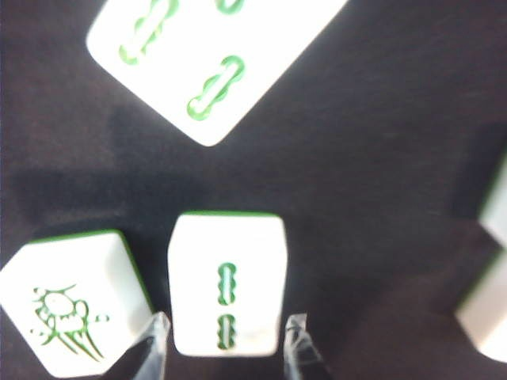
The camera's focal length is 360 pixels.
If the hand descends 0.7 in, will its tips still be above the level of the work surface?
Yes.
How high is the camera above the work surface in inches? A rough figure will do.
Approximately 4 in.
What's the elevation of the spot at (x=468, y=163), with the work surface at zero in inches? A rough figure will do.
Approximately 0 in.
